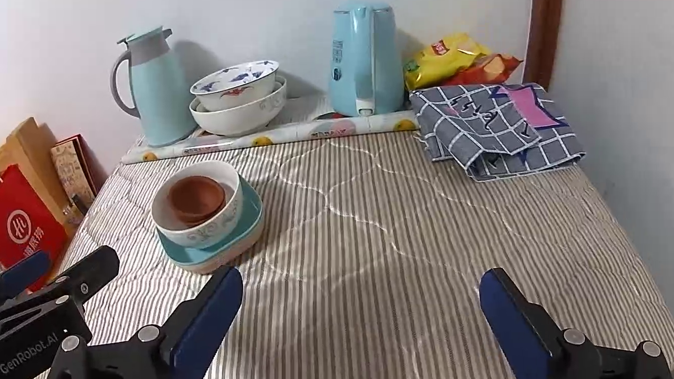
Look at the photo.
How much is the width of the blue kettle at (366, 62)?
12.7cm.
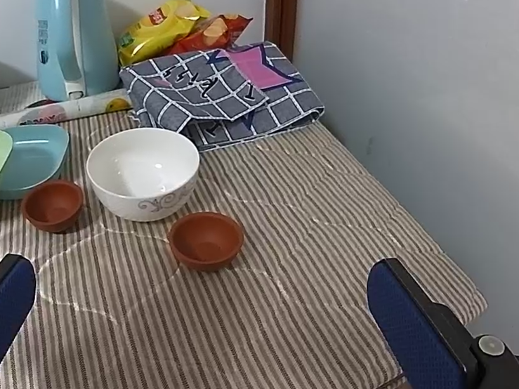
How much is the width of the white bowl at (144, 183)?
12.3cm.
